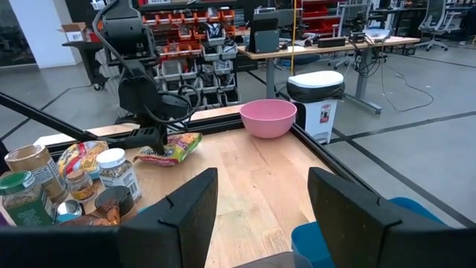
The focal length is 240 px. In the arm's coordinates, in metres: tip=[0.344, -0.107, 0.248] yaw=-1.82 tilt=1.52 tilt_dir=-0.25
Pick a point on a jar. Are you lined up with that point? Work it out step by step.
Jar: pixel (27, 203)
Going straight down, the gripper lands: below the picture
Error right in the picture ≈ -0.344 m
Error up in the picture ≈ 0.198 m
Picture right, in the arm's axes = (cos(yaw), sin(yaw)) = (cos(-1.82), sin(-1.82)) = (-0.247, -0.969)
Picture up, in the arm's axes = (-sin(yaw), cos(yaw)) = (0.969, -0.247)
Move = error right × picture right + error up × picture up = -0.344 × (-0.247, -0.969) + 0.198 × (0.969, -0.247) = (0.277, 0.284) m
Goal = tip + move = (0.344, -0.107) + (0.277, 0.284) = (0.621, 0.177) m
Length of the move = √(0.277² + 0.284²) = 0.397 m
Lined up (within 0.02 m)? 0.397 ≥ 0.02, so no
